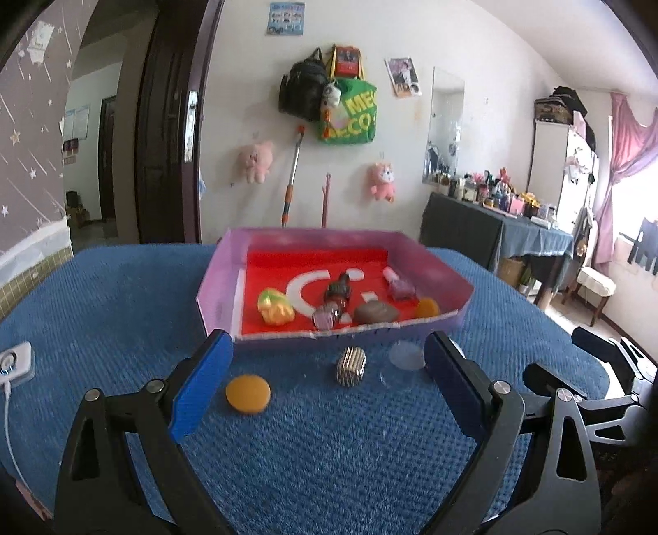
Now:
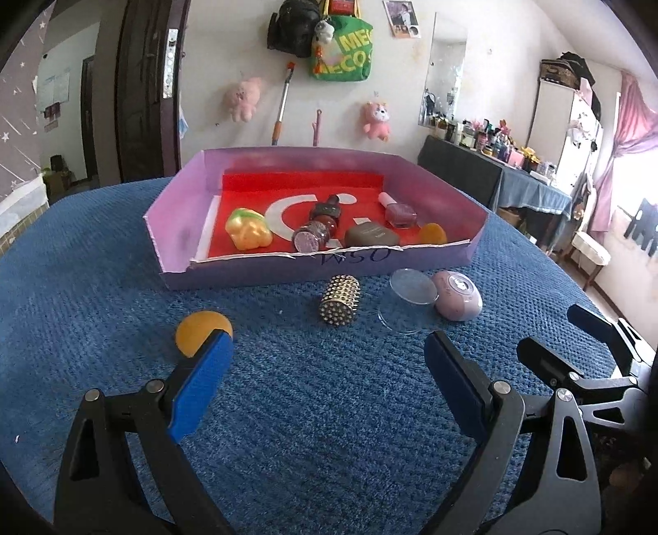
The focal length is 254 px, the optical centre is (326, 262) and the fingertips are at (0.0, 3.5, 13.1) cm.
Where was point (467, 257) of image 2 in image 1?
[458, 324]
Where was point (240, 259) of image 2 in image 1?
[274, 339]
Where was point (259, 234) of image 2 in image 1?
[285, 314]
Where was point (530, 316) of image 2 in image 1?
[514, 370]
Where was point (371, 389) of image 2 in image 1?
[373, 431]
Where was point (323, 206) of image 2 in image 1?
[335, 286]
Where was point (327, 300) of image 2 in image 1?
[341, 368]
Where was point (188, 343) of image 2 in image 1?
[237, 399]
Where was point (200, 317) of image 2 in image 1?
[243, 379]
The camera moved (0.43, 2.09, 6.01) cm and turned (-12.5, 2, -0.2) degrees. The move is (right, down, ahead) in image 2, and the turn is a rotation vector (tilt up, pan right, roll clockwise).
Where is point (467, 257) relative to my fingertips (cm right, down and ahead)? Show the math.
In image 1: (458, 324)
Lens distortion: significant, but it mostly cancels in the depth
With the camera's turn undone = (458, 324) rotated by (12.5, -2, 0.2) degrees = (443, 267)
Parallax in x = 443 - 467 = -24 px
Pixels from centre = 443 - 326 = 117 px
Depth = (focal length * move right - pixels from centre * move ahead) / parallax = (254 * 0.43 - 117 * 6.01) / (-24) = (109.22 - 703.17) / (-24) = -593.95 / (-24) = 24.7 cm
Right of the camera ~ 15.3 cm
Down from the camera ~ -0.5 cm
From the fingertips = (right, down, depth) - fingertips = (15.3, -0.5, 24.7) - (0.0, 3.5, 13.1) = (15.3, -4.0, 11.6) cm
If I closed now, would that point be between the fingertips? no
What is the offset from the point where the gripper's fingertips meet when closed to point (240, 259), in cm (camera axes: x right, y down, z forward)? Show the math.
In image 1: (274, 339)
Lens distortion: small
With the camera's turn undone = (274, 339) rotated by (12.5, -2, 0.2) degrees = (267, 282)
Parallax in x = 267 - 240 = 27 px
Pixels from centre = 267 - 326 = -59 px
Depth = (focal length * move right - pixels from centre * move ahead) / parallax = (254 * 0.43 - (-59) * 6.01) / 27 = (109.22 - (-354.59)) / 27 = 463.81 / 27 = 17.2 cm
Right of the camera ~ -6.1 cm
Down from the camera ~ -0.2 cm
From the fingertips = (right, down, depth) - fingertips = (-6.1, -0.2, 17.2) - (0.0, 3.5, 13.1) = (-6.1, -3.7, 4.1) cm
If I closed now, would that point be between the fingertips? no
